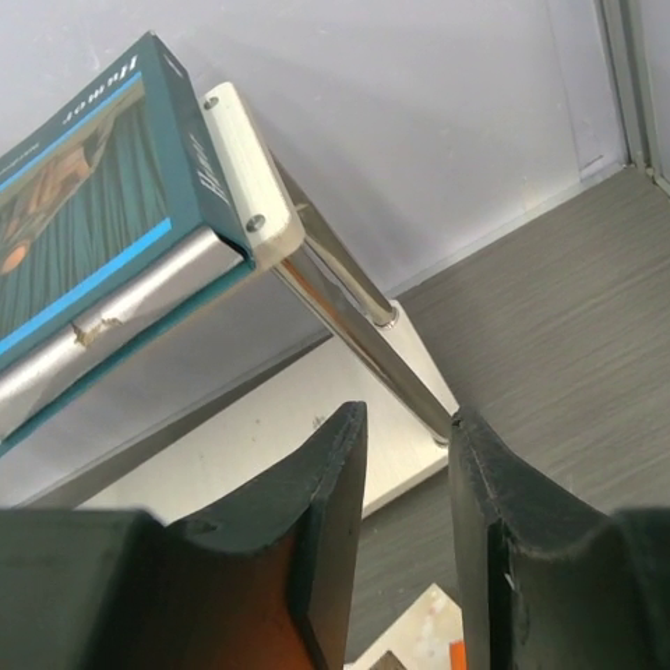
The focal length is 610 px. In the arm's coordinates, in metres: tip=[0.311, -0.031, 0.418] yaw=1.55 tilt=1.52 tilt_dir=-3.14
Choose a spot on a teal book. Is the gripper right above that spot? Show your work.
Teal book: at (105, 236)
Going straight down, the gripper lands at: (635, 662)
Gap right in the picture ≈ -0.171 m
Gap up in the picture ≈ 0.147 m
Picture right, in the arm's axes = (cos(yaw), sin(yaw)) = (cos(1.55), sin(1.55)) = (0.021, 1.000)
Picture up, in the arm's axes = (-sin(yaw), cos(yaw)) = (-1.000, 0.021)
Move = gap right * picture right + gap up * picture up = -0.171 * (0.021, 1.000) + 0.147 * (-1.000, 0.021) = (-0.151, -0.168) m
Goal = tip + move = (0.311, -0.031) + (-0.151, -0.168) = (0.160, -0.199) m
Distance to move = sqrt((-0.151)^2 + (-0.168)^2) = 0.226 m
Lined up (within 0.02 m)? 0.226 >= 0.02, so no
